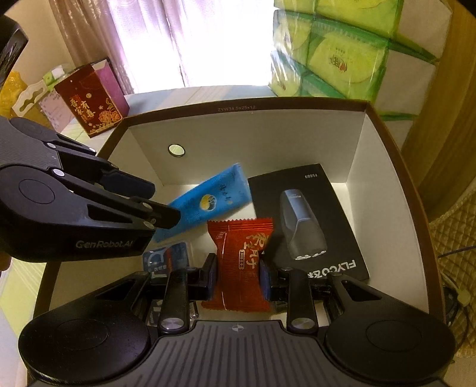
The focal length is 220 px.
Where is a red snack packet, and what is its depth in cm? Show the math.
Location: (241, 259)
Edges: (235, 310), (238, 220)
Size in the image = √((238 - 235)² + (310 - 220)²) = 90 px
True size ≈ 5.9 cm
Depth = focal length × true size / size in the image = 220 × 5.9 / 90 = 14.4 cm
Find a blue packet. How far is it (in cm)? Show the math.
Location: (208, 199)
Edges: (190, 190), (206, 221)
Size in the image = √((206 - 190)² + (221 - 190)²) = 35 px
True size ≈ 3.7 cm
Depth = focal length × true size / size in the image = 220 × 3.7 / 35 = 23.3 cm
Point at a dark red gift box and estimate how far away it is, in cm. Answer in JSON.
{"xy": [92, 101], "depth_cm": 34.7}
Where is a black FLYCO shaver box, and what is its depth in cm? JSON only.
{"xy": [303, 220], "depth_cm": 18.4}
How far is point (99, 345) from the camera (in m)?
0.04
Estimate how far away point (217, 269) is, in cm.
13.2
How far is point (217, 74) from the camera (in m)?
1.18
